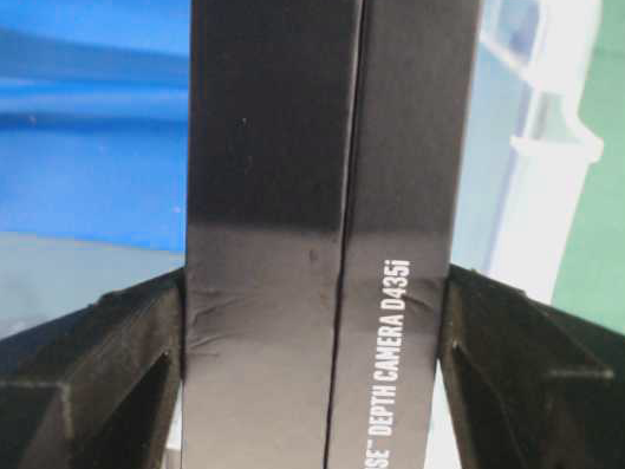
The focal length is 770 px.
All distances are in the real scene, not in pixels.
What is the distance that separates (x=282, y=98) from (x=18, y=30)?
28.9 cm

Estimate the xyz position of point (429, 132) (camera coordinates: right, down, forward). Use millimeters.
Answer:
(19, -17, 128)

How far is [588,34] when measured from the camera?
0.224 metres

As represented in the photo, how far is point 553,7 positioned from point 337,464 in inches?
5.82

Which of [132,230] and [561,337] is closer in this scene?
[561,337]

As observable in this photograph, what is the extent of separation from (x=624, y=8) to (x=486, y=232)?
17.6cm

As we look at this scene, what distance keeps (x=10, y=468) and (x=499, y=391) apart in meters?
0.072

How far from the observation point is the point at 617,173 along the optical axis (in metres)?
0.405

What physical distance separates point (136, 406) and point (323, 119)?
0.058 m

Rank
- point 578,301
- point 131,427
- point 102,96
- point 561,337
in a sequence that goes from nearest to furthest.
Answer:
point 561,337 < point 131,427 < point 102,96 < point 578,301

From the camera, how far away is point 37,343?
109 mm

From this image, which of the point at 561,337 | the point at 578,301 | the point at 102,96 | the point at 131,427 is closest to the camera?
the point at 561,337

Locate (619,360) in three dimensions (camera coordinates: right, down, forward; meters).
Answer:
(0.039, 0.016, 0.098)

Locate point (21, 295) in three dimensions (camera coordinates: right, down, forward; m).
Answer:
(-0.170, 0.036, 0.448)

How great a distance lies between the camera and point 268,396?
0.474ft

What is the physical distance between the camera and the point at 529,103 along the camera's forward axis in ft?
0.777

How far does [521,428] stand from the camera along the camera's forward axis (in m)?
0.111

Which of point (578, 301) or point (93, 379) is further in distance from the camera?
point (578, 301)

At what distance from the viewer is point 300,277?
0.137 metres

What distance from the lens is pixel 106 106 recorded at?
0.381 m

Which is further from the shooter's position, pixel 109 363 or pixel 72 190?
pixel 72 190

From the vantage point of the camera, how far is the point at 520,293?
0.130 metres
